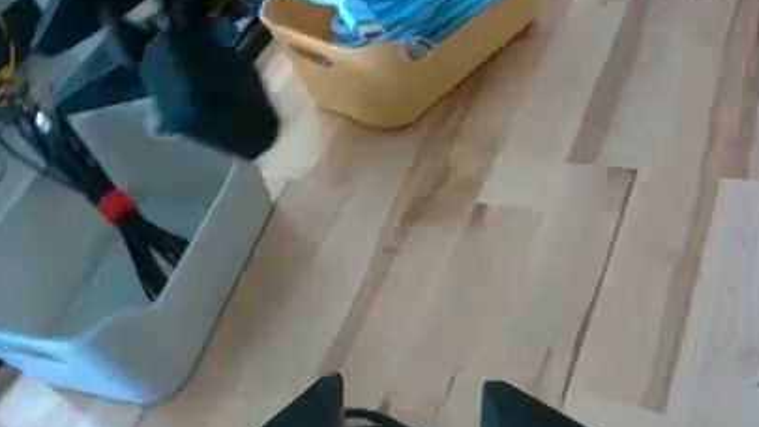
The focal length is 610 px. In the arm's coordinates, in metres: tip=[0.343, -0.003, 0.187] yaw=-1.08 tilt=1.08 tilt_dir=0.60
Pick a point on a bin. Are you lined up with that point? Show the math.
Bin: at (109, 285)
Where the gripper would land if lowered vertically: below the image
Gap right in the image ≈ -0.230 m
Gap up in the image ≈ 0.234 m
Image right, in the arm's axes = (cos(yaw), sin(yaw)) = (cos(-1.08), sin(-1.08)) = (0.471, -0.882)
Image up, in the arm's axes = (-sin(yaw), cos(yaw)) = (0.882, 0.471)
Move = gap right * image right + gap up * image up = -0.230 * (0.471, -0.882) + 0.234 * (0.882, 0.471) = (0.098, 0.313) m
Goal = tip + move = (0.343, -0.003) + (0.098, 0.313) = (0.441, 0.310) m
Length of the move = sqrt(0.098^2 + 0.313^2) = 0.328 m
Lined up (within 0.02 m)? 0.328 >= 0.02, so no
